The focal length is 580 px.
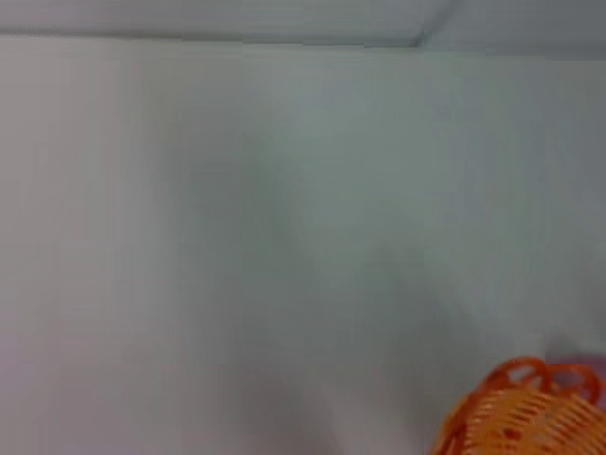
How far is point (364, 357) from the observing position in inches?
13.24

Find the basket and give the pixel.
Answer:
[521,411]

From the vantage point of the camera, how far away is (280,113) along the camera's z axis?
1.251 ft

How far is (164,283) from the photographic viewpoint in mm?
292

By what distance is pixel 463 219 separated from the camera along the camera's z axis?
1.414 feet

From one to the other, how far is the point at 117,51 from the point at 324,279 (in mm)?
179

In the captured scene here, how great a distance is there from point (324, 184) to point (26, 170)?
176 mm

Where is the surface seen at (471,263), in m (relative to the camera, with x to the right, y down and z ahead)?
(0.125, 0.024, 0.416)

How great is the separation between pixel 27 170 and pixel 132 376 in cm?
11.2

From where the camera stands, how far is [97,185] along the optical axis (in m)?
0.296

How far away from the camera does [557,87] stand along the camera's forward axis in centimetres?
58.2

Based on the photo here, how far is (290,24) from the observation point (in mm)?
398

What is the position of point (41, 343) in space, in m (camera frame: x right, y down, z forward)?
(-0.111, 0.049, 0.252)

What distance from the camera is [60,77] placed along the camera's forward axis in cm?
31.1

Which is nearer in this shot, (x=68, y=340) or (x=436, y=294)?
(x=68, y=340)

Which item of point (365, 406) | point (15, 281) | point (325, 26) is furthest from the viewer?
point (325, 26)

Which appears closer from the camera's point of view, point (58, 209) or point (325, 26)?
point (58, 209)

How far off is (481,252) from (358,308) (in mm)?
129
